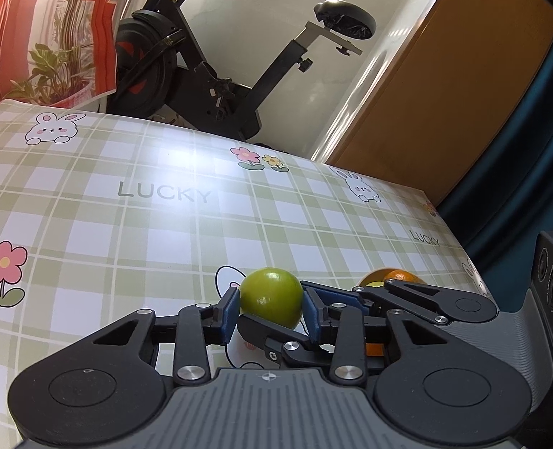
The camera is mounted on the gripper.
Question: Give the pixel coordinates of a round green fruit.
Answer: 272,293

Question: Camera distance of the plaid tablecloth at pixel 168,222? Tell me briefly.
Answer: Around 21 cm.

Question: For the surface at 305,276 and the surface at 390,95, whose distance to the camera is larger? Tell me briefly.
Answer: The surface at 390,95, I'd say.

